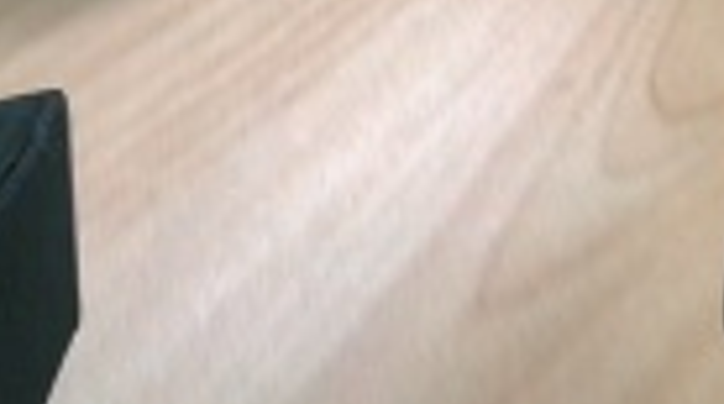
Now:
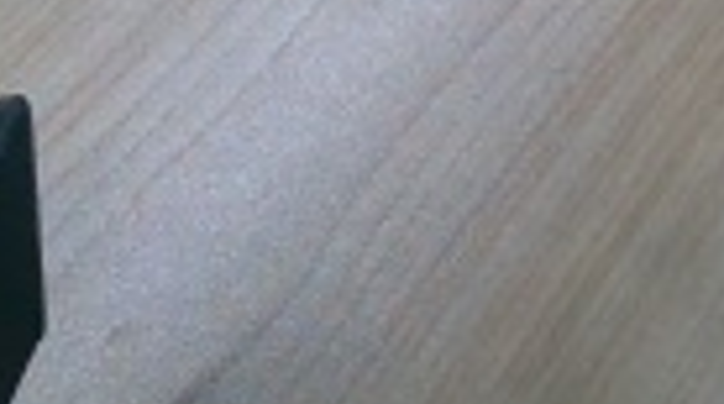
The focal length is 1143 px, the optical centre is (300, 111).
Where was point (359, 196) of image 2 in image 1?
out of view
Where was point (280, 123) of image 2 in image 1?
out of view
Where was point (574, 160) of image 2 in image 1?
out of view
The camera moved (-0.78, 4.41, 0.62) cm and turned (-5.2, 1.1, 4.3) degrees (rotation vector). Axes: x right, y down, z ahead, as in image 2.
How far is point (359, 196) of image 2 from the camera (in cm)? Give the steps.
Same point in image 1: out of view, so can't triangulate
Estimated depth ≈ 13.2 cm
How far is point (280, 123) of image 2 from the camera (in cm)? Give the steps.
Same point in image 1: out of view, so can't triangulate
Estimated depth ≈ 13.8 cm
